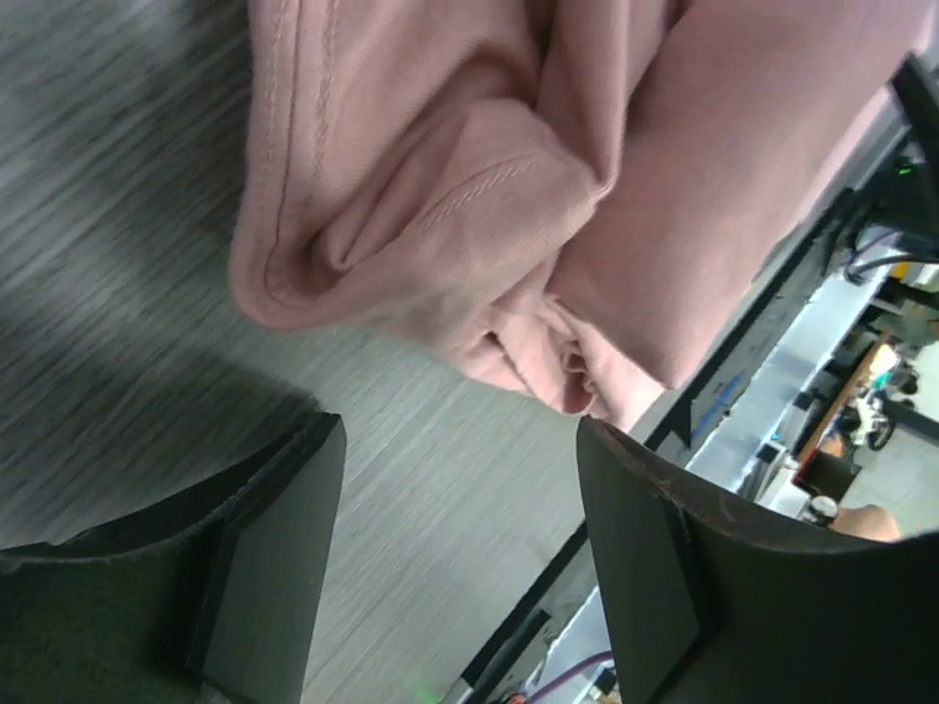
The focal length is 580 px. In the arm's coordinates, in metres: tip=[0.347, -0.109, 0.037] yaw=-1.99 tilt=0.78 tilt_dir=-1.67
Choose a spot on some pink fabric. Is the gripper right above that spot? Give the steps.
Pink fabric: pixel (543, 191)
Going straight down, the gripper lands at: (393, 377)
Gap right in the image ≈ 0.000 m
Gap up in the image ≈ 0.069 m
Image right, in the arm's axes = (cos(yaw), sin(yaw)) = (cos(-1.99), sin(-1.99)) = (-0.407, -0.913)
Image up, in the arm's axes = (-sin(yaw), cos(yaw)) = (0.913, -0.407)
Move = gap right × image right + gap up × image up = 0.000 × (-0.407, -0.913) + 0.069 × (0.913, -0.407) = (0.063, -0.028) m
Target = tip + move = (0.347, -0.109) + (0.063, -0.028) = (0.410, -0.137) m
Length of the move = √(0.063² + (-0.028)²) = 0.069 m
Lined up (within 0.02 m)? 0.069 ≥ 0.02, so no
